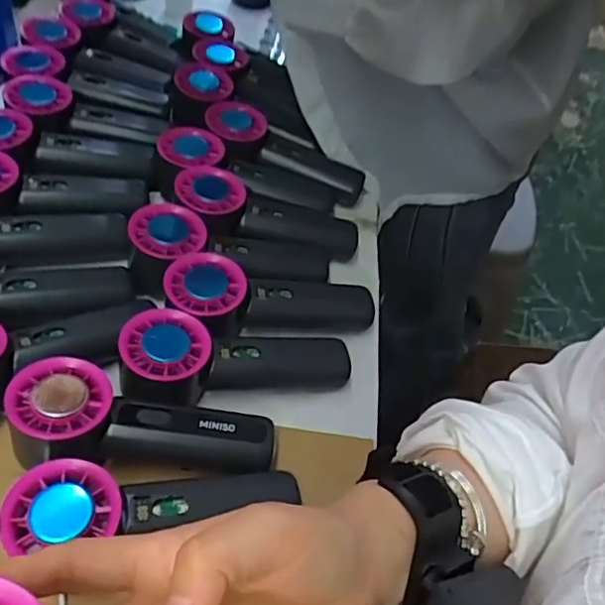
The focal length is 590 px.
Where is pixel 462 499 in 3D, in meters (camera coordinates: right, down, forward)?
(0.079, 0.097, 0.291)

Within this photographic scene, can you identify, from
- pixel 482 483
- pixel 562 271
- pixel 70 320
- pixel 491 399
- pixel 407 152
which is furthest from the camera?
pixel 562 271

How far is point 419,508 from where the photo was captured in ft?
0.881

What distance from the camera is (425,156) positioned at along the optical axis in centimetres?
57.1

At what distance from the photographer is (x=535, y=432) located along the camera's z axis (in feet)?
1.079

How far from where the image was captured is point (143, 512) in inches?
12.61

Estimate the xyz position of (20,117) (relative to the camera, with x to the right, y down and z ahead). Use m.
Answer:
(-0.243, -0.159, 0.509)

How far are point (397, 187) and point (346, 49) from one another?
0.678 ft

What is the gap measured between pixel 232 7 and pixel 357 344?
574 millimetres

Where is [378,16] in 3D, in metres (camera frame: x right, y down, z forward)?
(0.049, -0.186, 0.385)

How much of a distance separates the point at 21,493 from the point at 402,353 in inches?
25.77

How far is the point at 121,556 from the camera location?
21.2 cm

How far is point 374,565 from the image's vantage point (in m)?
0.242

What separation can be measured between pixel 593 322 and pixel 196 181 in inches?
50.80

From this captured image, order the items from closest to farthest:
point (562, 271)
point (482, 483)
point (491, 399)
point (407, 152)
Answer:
point (482, 483), point (491, 399), point (407, 152), point (562, 271)

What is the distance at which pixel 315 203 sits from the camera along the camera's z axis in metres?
0.531

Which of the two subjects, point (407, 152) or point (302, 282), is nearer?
point (302, 282)

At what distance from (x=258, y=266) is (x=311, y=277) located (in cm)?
4.3

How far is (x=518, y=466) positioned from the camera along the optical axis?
0.307 metres

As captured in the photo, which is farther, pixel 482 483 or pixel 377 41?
pixel 377 41

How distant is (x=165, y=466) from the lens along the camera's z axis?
1.177 feet

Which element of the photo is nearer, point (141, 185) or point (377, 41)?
point (377, 41)

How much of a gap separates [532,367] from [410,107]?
0.774 ft
